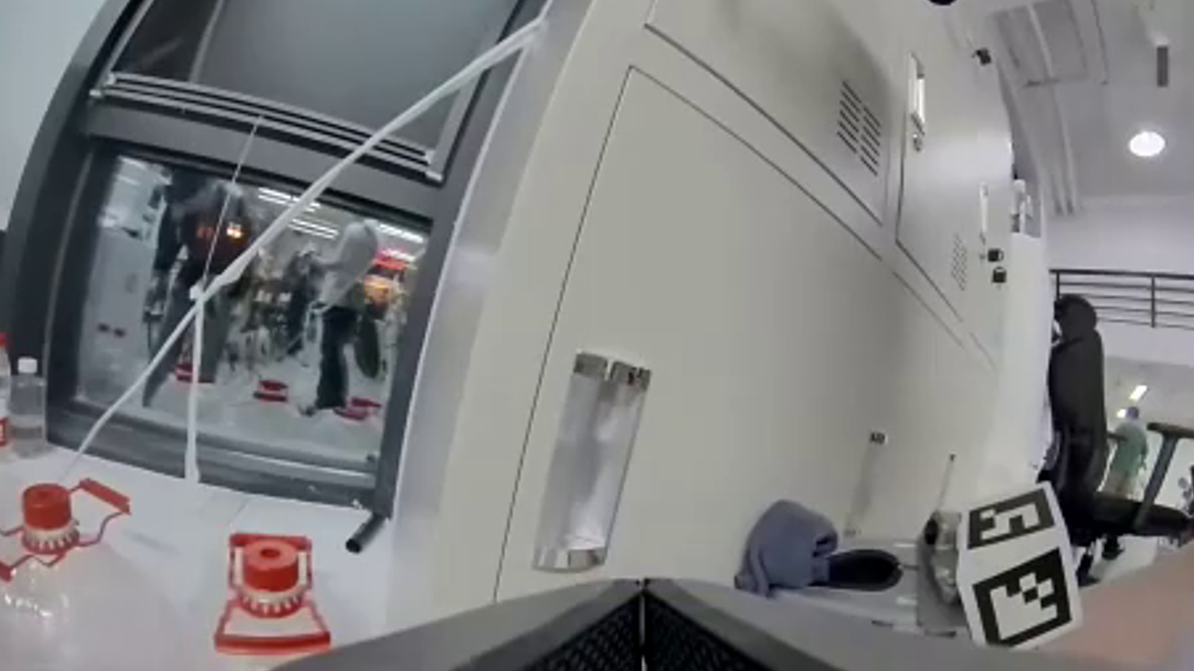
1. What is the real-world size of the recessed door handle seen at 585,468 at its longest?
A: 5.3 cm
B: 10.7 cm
B: 10.7 cm
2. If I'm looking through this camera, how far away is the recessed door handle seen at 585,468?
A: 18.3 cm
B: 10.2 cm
A: 18.3 cm
